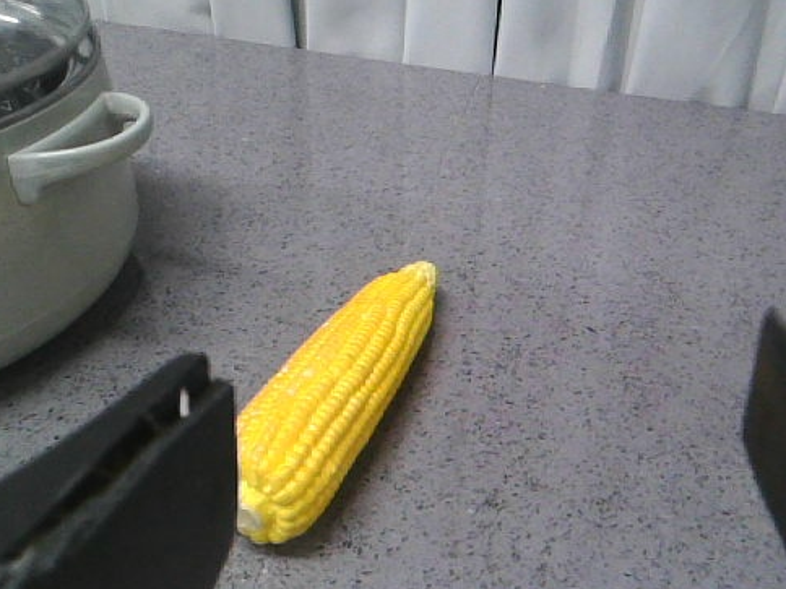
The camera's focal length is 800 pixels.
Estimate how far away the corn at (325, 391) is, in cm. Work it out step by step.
True size: about 4.8 cm
Endpoints: (283, 365), (375, 422)
Size in pixels = sqrt((375 - 283)^2 + (422 - 365)^2) = 108 px
Distance from the camera = focal length * true size / size in pixels = 800 * 4.8 / 108 = 35.6 cm
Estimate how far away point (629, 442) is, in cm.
39.0
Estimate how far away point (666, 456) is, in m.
0.384
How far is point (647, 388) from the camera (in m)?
0.422
